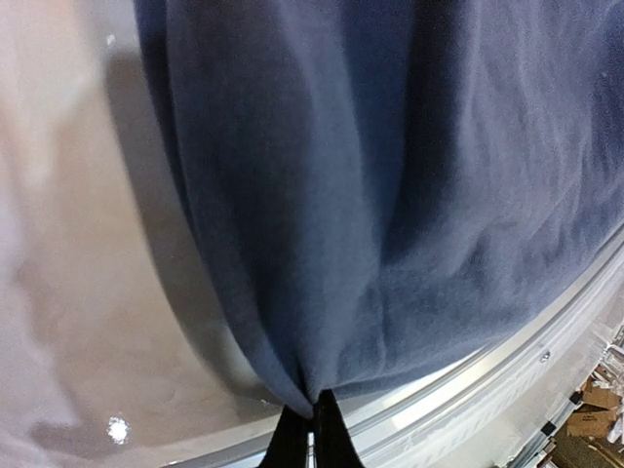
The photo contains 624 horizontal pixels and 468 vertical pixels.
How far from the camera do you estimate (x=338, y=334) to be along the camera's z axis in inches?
3.38

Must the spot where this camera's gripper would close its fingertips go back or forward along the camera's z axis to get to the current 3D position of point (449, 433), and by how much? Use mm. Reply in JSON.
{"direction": "forward", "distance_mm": 77}

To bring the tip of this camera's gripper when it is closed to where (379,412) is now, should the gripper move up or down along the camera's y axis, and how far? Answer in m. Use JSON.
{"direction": "down", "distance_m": 0.022}

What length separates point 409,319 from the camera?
0.323 feet

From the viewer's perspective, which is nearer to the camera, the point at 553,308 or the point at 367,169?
the point at 367,169

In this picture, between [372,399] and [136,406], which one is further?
[372,399]

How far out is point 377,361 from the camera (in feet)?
0.32

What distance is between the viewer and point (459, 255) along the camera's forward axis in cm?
9.8

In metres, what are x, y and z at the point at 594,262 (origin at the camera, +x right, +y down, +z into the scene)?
(0.214, 0.025, 0.185)

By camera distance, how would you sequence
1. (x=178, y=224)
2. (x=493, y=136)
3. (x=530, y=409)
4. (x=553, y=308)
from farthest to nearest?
(x=530, y=409) > (x=553, y=308) > (x=493, y=136) > (x=178, y=224)

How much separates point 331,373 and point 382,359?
0.02 metres

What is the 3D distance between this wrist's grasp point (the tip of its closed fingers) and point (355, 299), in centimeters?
3.6

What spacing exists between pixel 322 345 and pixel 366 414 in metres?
0.06

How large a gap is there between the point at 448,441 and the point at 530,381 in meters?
0.10

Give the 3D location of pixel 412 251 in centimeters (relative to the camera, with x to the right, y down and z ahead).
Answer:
(2.8, 0.6, 8.7)

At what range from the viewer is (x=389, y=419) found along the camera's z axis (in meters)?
0.12

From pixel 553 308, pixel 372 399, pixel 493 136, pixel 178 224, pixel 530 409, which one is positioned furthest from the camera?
pixel 530 409

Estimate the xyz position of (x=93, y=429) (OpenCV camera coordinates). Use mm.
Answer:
(-62, 57, 69)

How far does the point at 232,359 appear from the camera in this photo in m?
0.08

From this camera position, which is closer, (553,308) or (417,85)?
(417,85)

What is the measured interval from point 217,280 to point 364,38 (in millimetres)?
61

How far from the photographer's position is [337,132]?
0.07 meters

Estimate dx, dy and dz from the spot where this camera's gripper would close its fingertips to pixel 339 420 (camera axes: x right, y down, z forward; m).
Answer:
(0.007, -0.006, -0.021)

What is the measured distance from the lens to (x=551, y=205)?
12.0cm

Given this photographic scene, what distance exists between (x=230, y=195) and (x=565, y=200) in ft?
0.50

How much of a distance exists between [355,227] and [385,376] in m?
0.06

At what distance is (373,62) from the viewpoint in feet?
0.22
